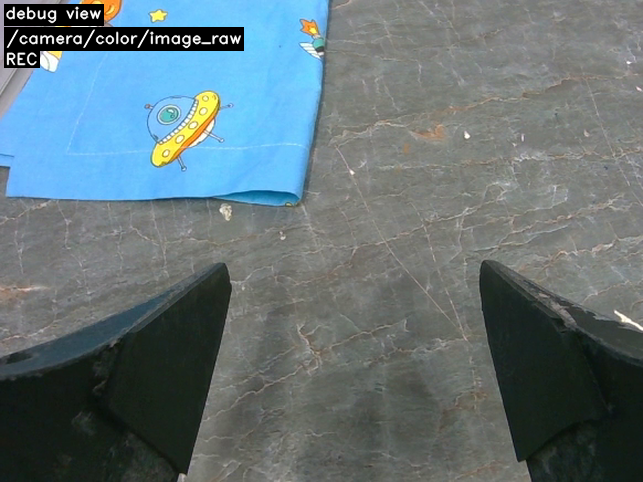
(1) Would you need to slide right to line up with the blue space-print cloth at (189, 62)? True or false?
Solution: False.
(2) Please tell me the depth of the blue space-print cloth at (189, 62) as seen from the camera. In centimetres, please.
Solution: Approximately 26.9 cm.
